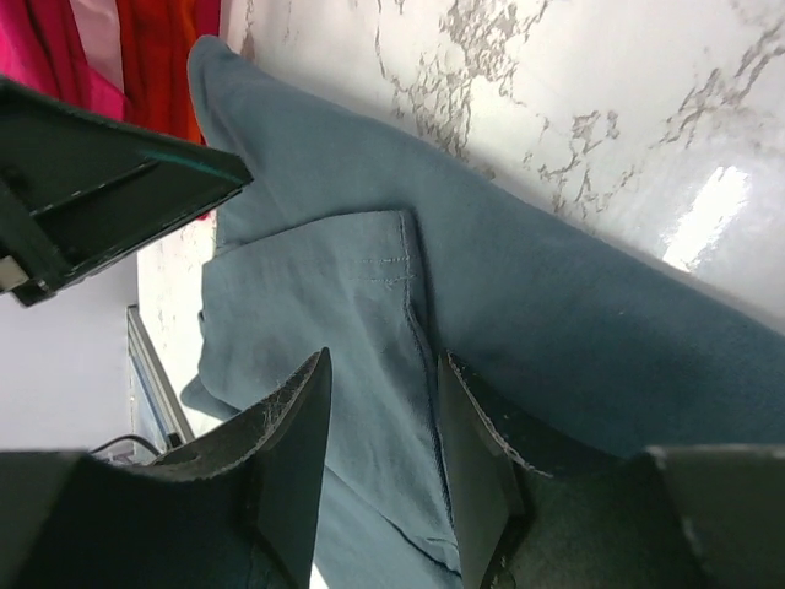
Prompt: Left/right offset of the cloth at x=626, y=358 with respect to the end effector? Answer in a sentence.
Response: The left-right offset of the cloth at x=626, y=358 with respect to the end effector is 55mm right.

